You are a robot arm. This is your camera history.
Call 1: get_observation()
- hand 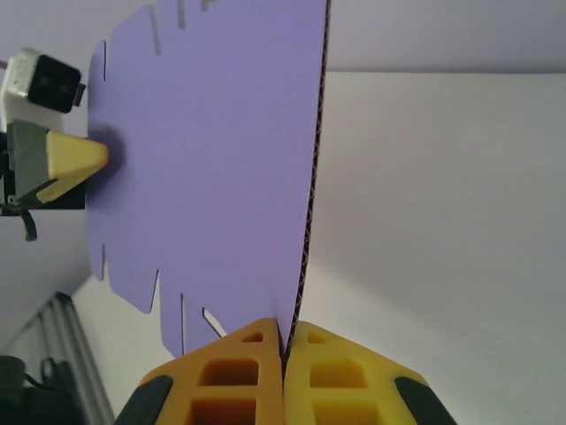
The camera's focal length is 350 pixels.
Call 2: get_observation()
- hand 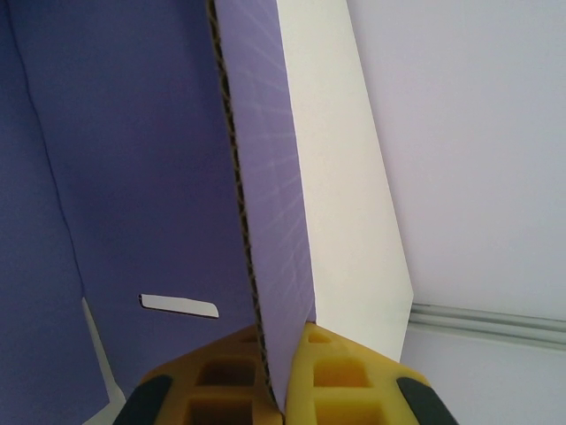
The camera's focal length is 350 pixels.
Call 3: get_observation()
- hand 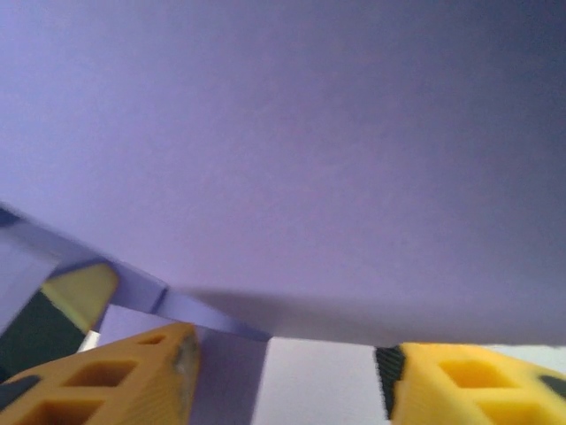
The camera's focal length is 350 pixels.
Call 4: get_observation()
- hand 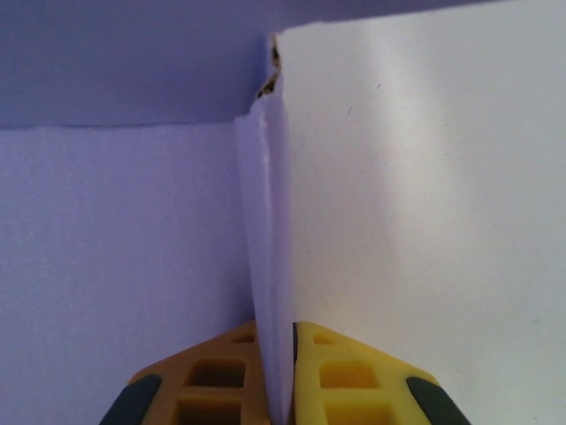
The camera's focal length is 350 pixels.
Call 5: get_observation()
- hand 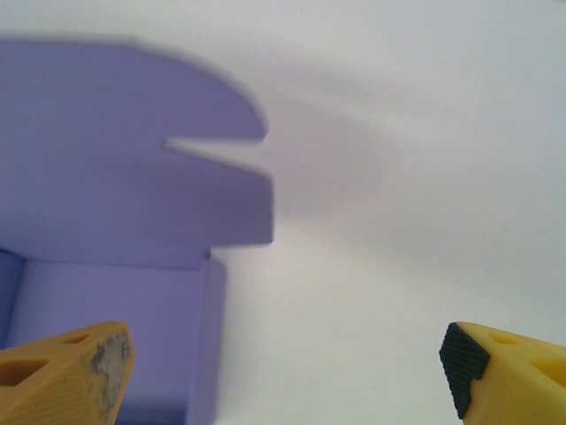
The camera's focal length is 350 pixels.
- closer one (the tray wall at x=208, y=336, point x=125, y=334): point x=125, y=334
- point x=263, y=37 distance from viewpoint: 30.5 cm
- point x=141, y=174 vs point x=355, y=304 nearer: point x=141, y=174
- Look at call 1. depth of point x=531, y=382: 27.5 cm
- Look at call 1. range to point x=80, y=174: 24.7 cm
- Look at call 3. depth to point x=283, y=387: 24.2 cm
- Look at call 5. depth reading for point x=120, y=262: 23.8 cm
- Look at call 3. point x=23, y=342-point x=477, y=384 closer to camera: point x=477, y=384
